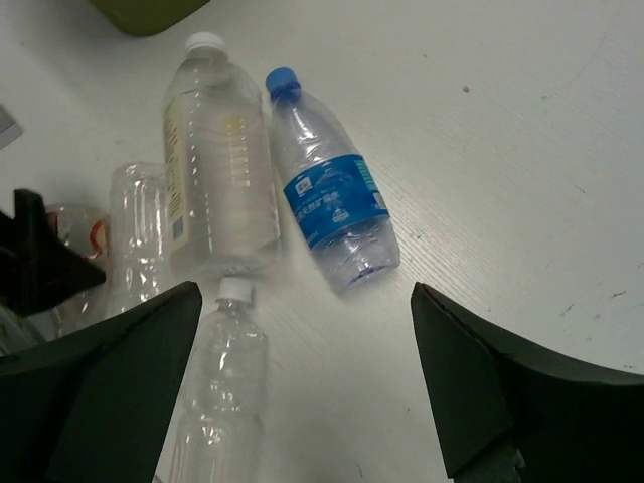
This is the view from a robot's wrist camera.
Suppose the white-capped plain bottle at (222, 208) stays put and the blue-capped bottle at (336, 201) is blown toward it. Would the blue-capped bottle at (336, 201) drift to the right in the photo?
No
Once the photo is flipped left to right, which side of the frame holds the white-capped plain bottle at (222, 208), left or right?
Right
